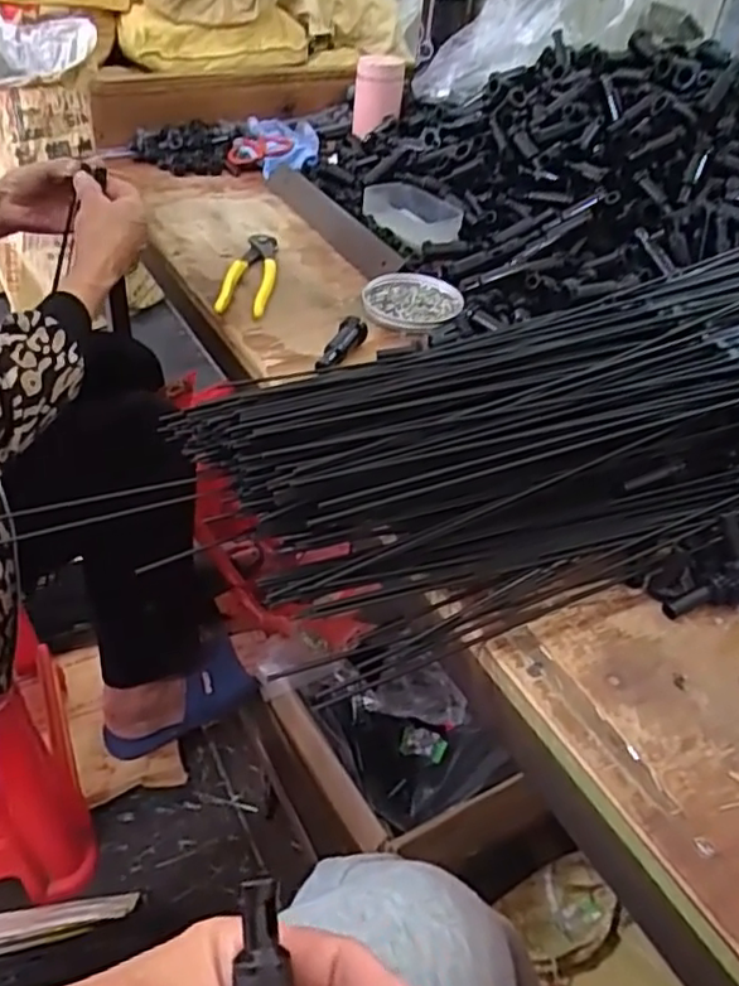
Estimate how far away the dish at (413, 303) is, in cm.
72.2
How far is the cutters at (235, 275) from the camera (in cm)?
77.1
